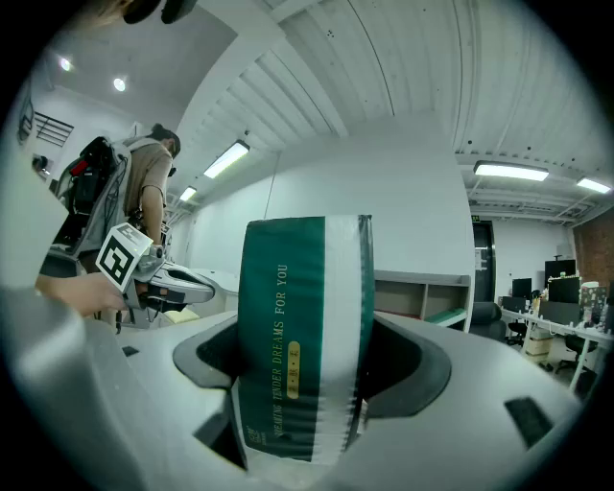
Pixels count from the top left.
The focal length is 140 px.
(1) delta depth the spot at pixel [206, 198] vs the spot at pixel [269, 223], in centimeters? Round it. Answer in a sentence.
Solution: The spot at pixel [206, 198] is 378 centimetres farther back.
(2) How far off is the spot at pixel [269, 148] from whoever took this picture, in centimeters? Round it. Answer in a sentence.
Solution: That's 196 centimetres.
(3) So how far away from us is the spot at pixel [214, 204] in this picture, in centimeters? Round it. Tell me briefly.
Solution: 322 centimetres from the camera.
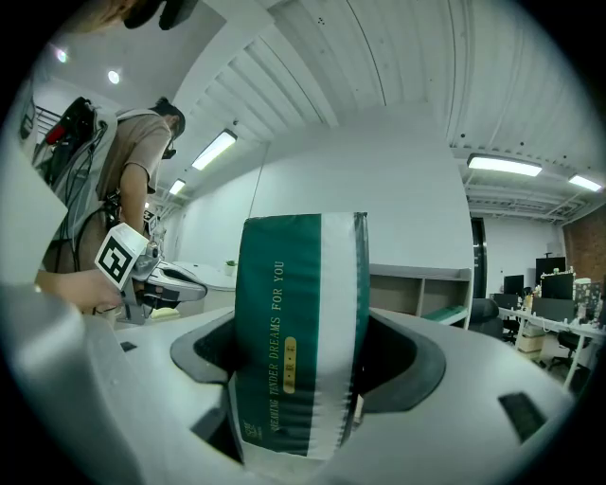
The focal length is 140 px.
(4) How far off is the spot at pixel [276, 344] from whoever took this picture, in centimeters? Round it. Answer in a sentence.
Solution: That's 8 centimetres.
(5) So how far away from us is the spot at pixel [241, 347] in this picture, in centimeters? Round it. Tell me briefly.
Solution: 8 centimetres from the camera.
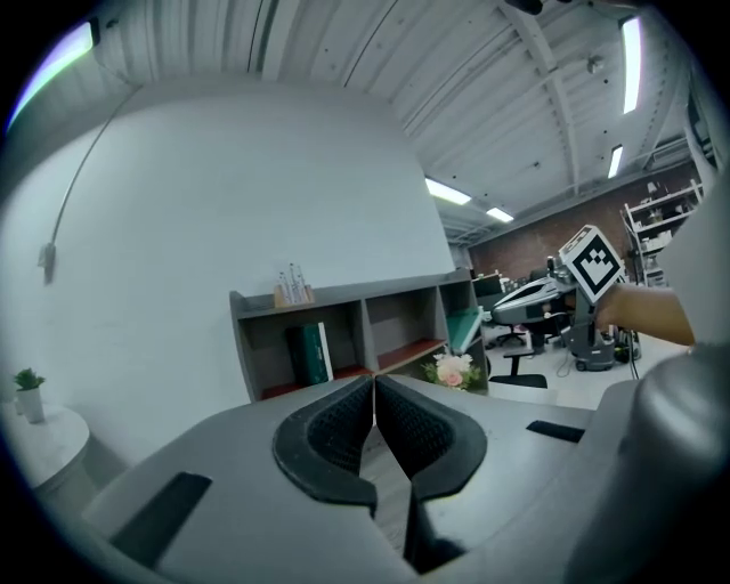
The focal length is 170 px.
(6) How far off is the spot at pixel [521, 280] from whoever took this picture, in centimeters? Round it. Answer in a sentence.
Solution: That's 204 centimetres.
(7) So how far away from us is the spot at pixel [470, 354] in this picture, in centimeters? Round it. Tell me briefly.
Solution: 76 centimetres from the camera.
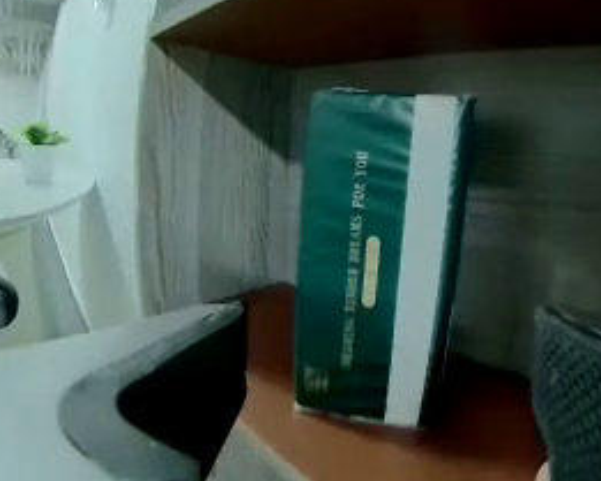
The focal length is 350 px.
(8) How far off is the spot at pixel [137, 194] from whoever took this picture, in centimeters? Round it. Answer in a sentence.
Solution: That's 25 centimetres.
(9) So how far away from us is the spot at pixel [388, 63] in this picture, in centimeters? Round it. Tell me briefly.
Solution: 23 centimetres from the camera.
